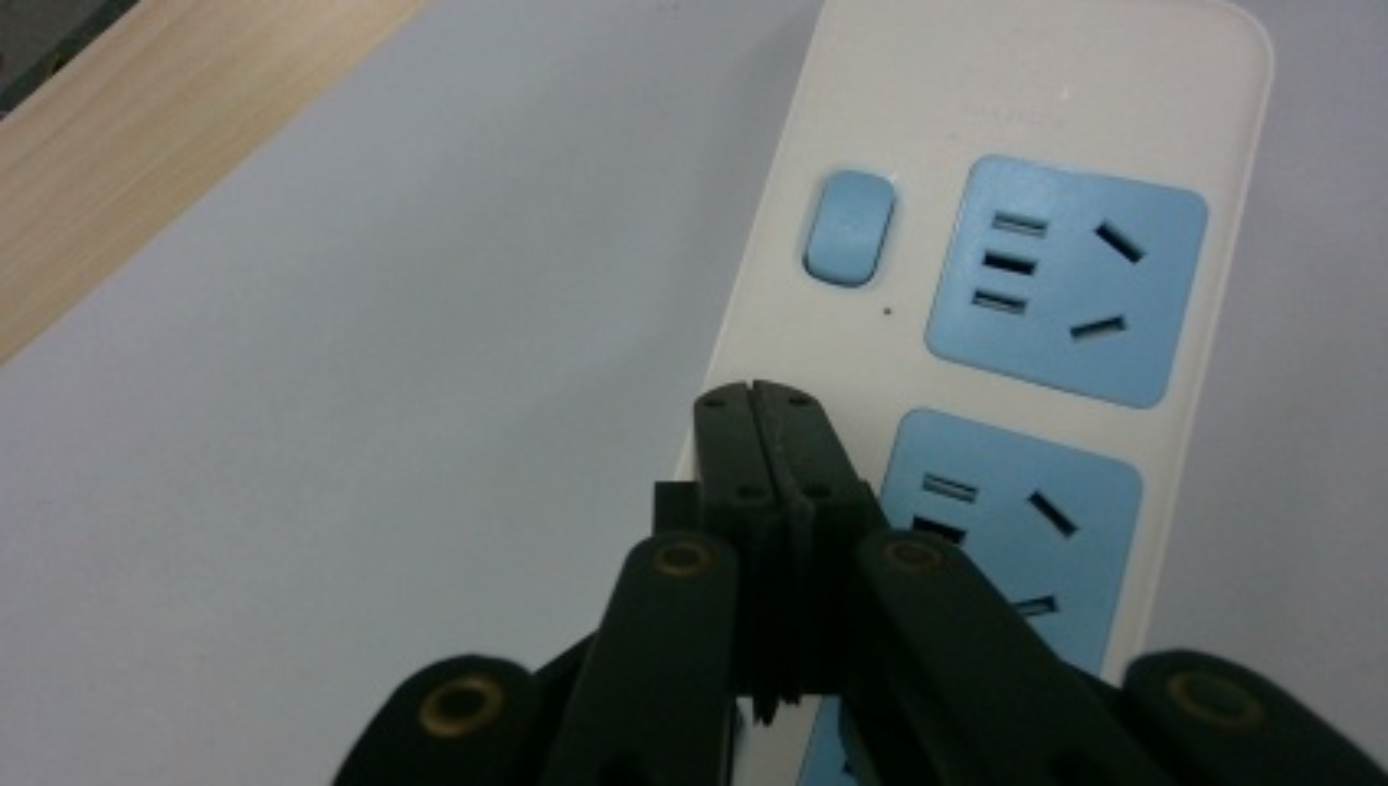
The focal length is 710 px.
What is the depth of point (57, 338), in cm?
18.1
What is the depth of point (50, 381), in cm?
17.9
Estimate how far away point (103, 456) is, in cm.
17.1
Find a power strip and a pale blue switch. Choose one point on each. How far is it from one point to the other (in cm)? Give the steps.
Power strip: at (990, 247), depth ≈ 11.0 cm
Pale blue switch: at (856, 201), depth ≈ 11.5 cm
Offset in the image plane ≈ 2.2 cm
Depth offset = 11.5 - 11.0 = 0.5 cm
Straight-line distance = √(offset in the image plane² + depth offset²) = √(2.2² + 0.5²) = 2.3 cm
